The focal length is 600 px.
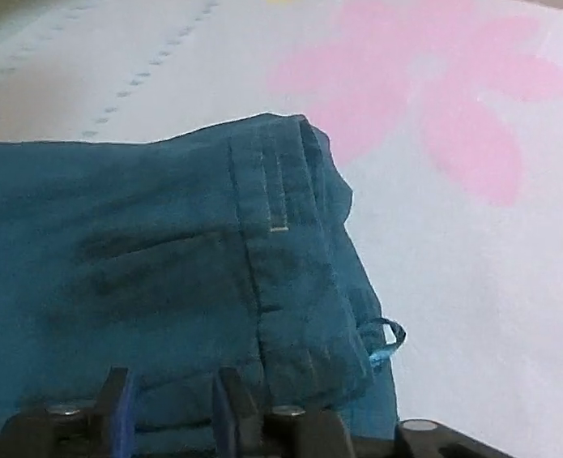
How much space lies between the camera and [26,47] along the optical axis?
51.4 cm

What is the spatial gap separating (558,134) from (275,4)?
28.5 centimetres

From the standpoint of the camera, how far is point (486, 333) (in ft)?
0.83

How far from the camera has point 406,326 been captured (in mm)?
258

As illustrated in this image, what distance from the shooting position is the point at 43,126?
399 millimetres

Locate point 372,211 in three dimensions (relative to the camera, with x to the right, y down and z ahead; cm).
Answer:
(4.7, -0.9, 31.5)

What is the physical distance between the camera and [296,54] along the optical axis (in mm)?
453

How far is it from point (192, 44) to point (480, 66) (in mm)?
229

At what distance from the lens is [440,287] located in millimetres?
275

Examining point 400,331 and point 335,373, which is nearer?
point 335,373

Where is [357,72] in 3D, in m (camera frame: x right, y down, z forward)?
(0.057, -0.111, 0.425)

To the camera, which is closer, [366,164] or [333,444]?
[333,444]

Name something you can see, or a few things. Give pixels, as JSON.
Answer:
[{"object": "pants", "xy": [83, 281]}]

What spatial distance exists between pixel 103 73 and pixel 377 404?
351 millimetres

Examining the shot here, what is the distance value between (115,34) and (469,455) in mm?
506

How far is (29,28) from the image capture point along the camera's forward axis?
1.799ft

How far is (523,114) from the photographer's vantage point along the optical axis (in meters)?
0.38

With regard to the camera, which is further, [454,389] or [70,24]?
[70,24]
